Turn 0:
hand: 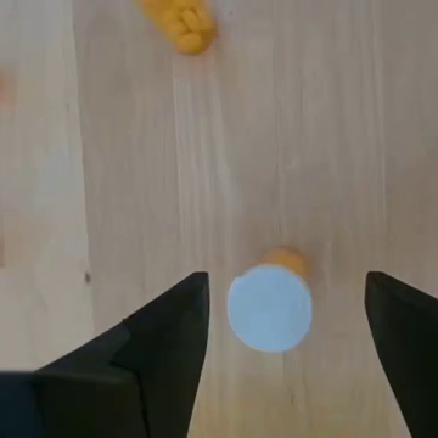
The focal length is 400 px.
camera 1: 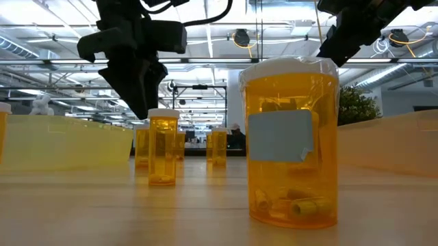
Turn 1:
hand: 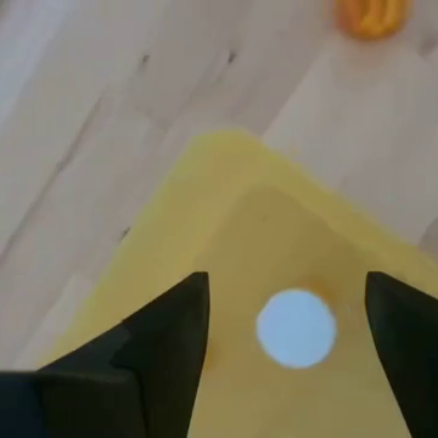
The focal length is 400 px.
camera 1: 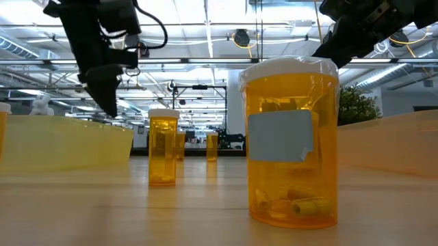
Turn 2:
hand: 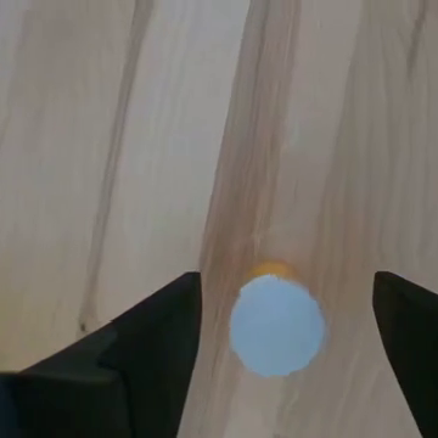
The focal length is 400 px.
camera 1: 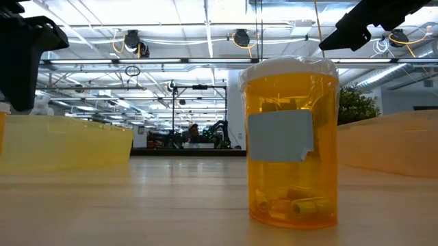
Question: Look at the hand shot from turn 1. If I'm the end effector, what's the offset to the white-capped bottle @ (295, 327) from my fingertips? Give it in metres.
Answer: Head 0.004 m right, 0.024 m down and 0.017 m forward.

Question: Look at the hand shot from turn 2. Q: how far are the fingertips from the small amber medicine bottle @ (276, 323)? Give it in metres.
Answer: Estimated at 0.009 m.

